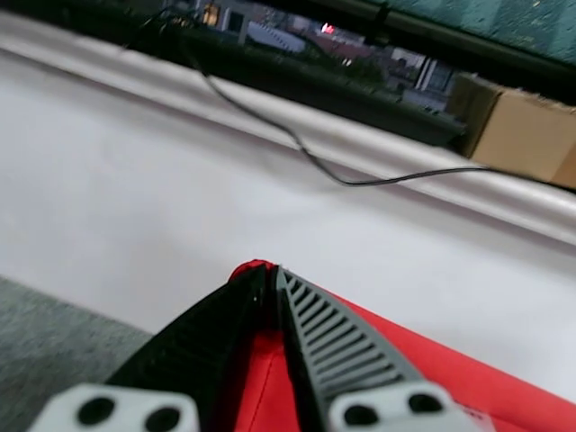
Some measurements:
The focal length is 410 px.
how far away is the surface at (359,189) from the camera in this shot
(Unit: cm) A rough figure will do.
33 centimetres
whats closer to the camera the surface at (10,383) or the surface at (125,293)
the surface at (10,383)
please estimate depth for the surface at (41,45)
(Unit: cm) A rough figure will do.
33 centimetres
Camera distance of the surface at (149,309)? (Unit: cm) A rough figure will do.
42 centimetres
From the camera's point of view, is the surface at (42,224) more than 70 centimetres away? (Y/N)
N
